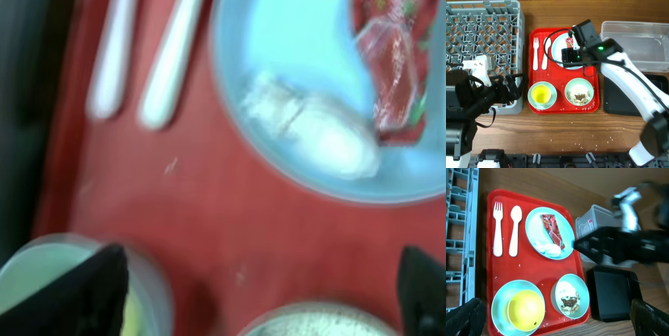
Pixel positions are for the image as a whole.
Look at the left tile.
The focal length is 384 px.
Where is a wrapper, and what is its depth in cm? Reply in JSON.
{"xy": [397, 22], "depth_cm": 21.6}
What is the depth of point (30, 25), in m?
0.25
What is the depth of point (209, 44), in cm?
25.0
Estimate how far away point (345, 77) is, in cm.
22.9
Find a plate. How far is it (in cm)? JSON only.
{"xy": [277, 6], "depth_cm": 23.7}
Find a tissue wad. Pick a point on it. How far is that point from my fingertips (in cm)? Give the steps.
Where the fingertips would meet: pixel (261, 262), depth ≈ 9.5 cm
Tissue wad: pixel (315, 133), depth ≈ 23.2 cm
Forward = object depth - fingertip depth = 23.2 - 9.5 = 13.7 cm
Right of the fingertips ≈ 3.3 cm
Down from the fingertips ≈ -2.8 cm
Straight-line distance = sqrt(forward^2 + right^2 + down^2) = sqrt(13.7^2 + 3.3^2 + (-2.8)^2) = 14.4 cm
